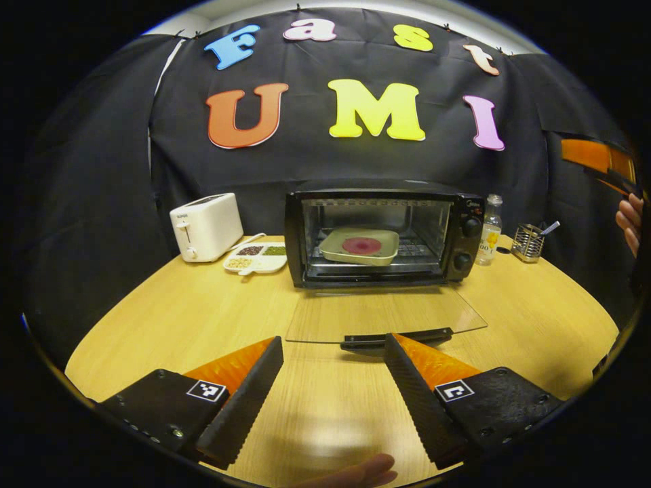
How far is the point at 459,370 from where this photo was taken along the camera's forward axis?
0.254 ft

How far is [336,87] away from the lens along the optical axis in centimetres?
56.2

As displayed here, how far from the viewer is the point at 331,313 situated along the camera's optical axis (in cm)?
32.4

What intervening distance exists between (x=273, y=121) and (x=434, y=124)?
55.6cm

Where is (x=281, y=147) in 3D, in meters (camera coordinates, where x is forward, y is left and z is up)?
(0.643, 0.148, 0.363)

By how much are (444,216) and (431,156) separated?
1.473 ft

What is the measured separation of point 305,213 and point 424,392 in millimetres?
311

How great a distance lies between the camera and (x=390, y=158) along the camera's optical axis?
2.145ft

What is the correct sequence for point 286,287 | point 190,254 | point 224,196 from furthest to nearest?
point 224,196
point 190,254
point 286,287

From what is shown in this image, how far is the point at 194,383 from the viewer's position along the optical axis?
2.51 inches

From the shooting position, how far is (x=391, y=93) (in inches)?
22.05

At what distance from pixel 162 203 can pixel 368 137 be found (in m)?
0.814

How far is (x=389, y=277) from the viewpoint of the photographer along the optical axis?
1.181 feet

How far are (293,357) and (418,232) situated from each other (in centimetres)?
40.9

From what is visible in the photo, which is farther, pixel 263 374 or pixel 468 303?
pixel 468 303

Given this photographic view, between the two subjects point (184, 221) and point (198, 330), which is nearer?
point (198, 330)

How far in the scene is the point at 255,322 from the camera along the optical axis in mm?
304

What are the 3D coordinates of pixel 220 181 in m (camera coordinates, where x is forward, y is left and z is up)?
(0.669, 0.372, 0.250)

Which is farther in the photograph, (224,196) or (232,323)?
(224,196)

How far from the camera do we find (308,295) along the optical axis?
0.370m

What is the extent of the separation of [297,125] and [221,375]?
0.750 meters

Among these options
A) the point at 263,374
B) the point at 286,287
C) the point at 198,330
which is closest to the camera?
the point at 263,374

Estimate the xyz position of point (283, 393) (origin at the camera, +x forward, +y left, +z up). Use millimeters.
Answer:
(185, 50, -189)
